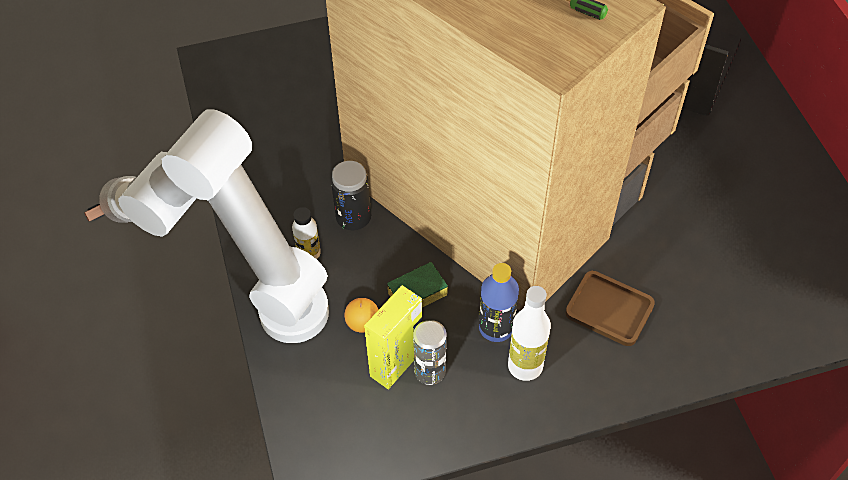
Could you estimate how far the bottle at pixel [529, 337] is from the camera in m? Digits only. 1.65
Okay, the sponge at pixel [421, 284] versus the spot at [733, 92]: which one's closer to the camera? sponge at pixel [421, 284]
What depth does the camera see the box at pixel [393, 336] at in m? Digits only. 1.64
